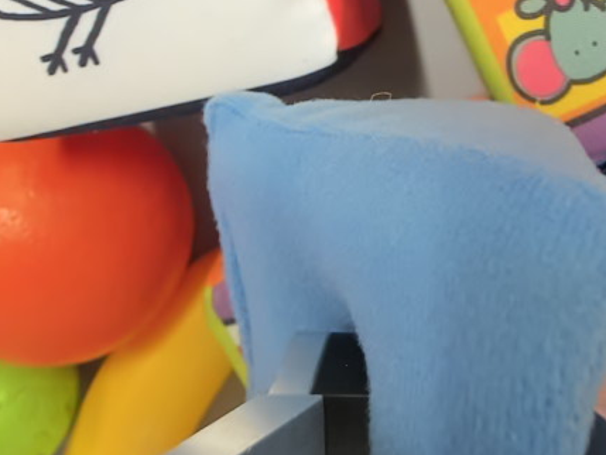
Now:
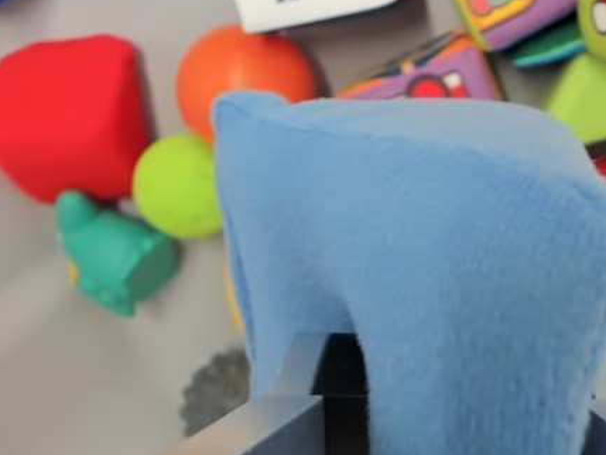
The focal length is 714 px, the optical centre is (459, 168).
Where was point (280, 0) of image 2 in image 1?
[54, 68]
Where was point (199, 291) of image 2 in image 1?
out of view
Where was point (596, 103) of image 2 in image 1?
out of view
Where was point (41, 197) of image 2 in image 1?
out of view
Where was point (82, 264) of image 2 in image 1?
out of view
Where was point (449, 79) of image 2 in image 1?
hidden
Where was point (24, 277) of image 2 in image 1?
out of view
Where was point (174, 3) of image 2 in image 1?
out of view
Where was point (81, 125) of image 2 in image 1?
out of view
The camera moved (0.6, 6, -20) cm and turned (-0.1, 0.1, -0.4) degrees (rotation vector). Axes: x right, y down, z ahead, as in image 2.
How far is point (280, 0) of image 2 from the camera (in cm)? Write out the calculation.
Match in image 1: (54, 68)
Lens distortion: small
With the camera's turn undone = (54, 68) rotated by (0.1, -0.1, 0.4) degrees = (53, 64)
Parallax in x = 53 - 280 = -227 px
Pixels from centre = 53 - 459 = -406 px
Depth = (focal length · move right - pixels from centre · move ahead) / parallax = (714 · 0.6 - (-406) · (-20)) / (-227) = (428.4 - 8120) / (-227) = -7691.6 / (-227) = 33.9 cm
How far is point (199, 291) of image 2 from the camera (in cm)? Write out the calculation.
Match in image 1: out of view, so can't triangulate
Depth by eye ≈ 46.9 cm
